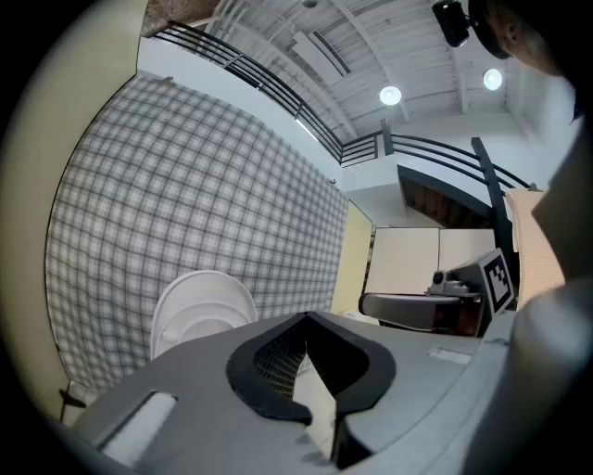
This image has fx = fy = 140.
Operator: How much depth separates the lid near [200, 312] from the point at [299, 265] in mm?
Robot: Roughly 585 mm
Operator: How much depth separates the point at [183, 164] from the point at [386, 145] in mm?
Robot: Roughly 1629 mm
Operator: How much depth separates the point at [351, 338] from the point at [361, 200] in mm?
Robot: Roughly 2457 mm
